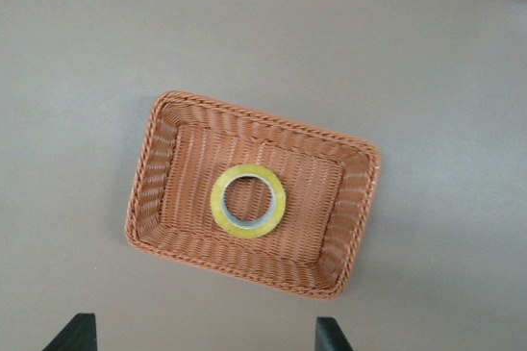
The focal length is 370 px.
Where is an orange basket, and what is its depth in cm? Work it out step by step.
Pixel: (198, 135)
Edges: (138, 164), (364, 226)
Size in the image = sqrt((364 - 138)^2 + (226 - 164)^2) = 234 px
Real size: about 34.5 cm
Distance from the camera = focal length * real size / size in the image = 370 * 34.5 / 234 = 54.6 cm
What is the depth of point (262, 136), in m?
0.59
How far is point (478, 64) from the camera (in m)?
0.58
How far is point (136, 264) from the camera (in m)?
0.63
